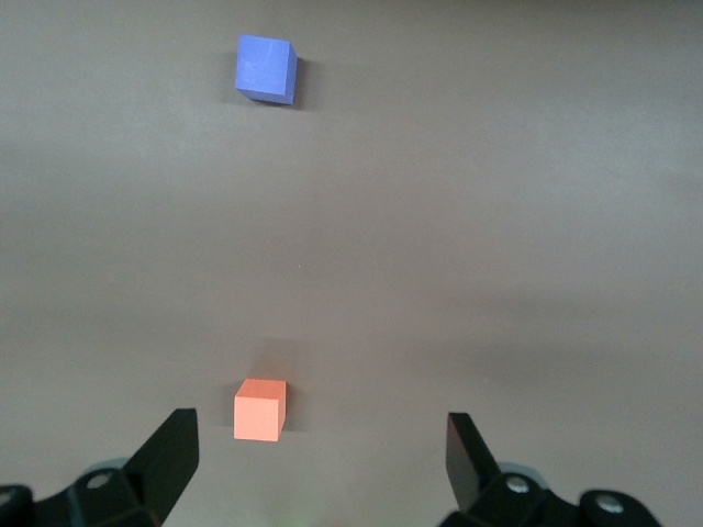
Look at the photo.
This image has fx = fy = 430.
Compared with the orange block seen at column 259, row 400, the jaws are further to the right in the image.
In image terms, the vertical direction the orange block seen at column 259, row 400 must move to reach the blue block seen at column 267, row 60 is up.
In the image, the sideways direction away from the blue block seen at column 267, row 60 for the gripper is right.
